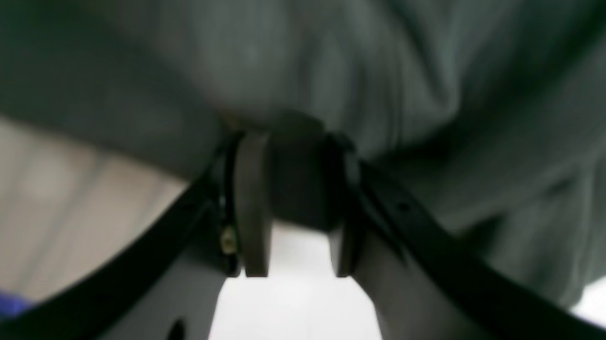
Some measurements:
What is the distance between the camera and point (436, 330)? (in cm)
Roughly 6.2 centimetres
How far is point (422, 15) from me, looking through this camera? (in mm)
Roughly 115 millimetres
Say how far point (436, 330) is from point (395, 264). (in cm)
Roughly 1.5 centimetres
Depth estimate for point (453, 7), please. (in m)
Roughly 0.116 metres
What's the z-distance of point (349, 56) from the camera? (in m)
Roughly 0.115 metres
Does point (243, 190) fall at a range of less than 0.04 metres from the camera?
Nope
